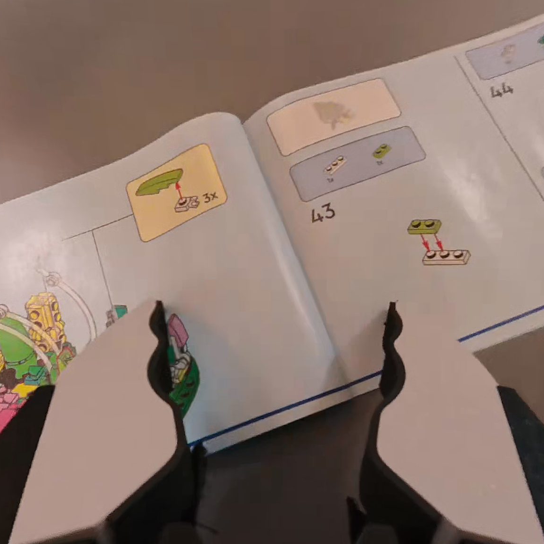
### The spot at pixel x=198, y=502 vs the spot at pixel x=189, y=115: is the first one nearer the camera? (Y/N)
Y

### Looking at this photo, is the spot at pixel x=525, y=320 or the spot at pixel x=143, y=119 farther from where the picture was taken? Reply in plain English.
I think the spot at pixel x=143, y=119.

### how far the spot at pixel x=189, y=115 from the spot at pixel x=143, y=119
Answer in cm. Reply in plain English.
approx 2.1 centimetres

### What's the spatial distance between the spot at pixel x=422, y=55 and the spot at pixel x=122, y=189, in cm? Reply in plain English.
Roughly 14.6 centimetres in a straight line.

